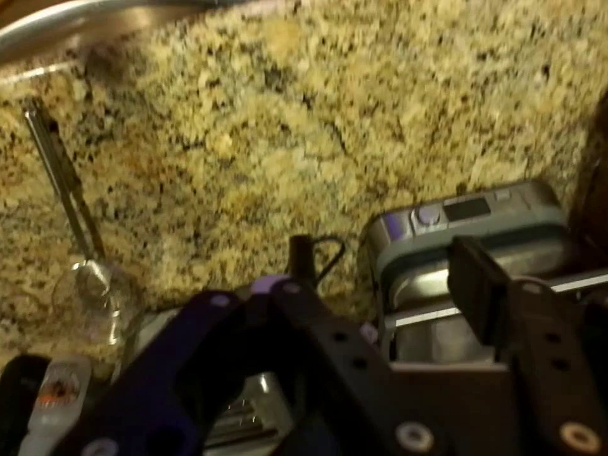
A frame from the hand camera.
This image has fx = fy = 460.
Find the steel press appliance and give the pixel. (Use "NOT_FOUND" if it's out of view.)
[462, 215]
